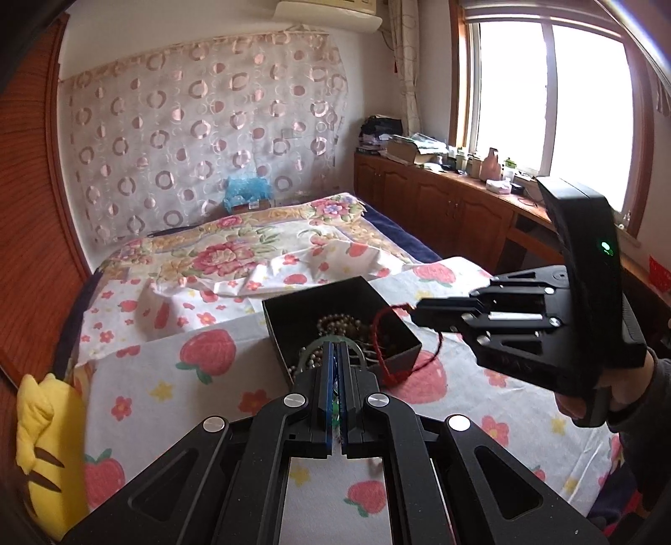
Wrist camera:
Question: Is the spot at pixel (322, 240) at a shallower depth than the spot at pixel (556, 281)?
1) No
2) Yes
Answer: 1)

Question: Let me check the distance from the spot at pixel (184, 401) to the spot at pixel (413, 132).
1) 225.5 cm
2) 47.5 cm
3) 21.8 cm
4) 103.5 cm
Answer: 1)

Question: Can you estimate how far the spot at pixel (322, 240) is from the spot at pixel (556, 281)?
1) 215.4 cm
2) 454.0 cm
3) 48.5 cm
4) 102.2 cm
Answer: 4)

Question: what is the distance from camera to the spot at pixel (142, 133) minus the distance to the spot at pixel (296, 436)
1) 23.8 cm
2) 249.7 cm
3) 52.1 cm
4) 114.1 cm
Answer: 4)

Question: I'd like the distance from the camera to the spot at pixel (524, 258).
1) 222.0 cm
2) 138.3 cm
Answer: 2)

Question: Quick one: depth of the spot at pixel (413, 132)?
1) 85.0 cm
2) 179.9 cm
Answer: 2)

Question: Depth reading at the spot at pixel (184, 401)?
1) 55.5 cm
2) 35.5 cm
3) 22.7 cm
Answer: 3)

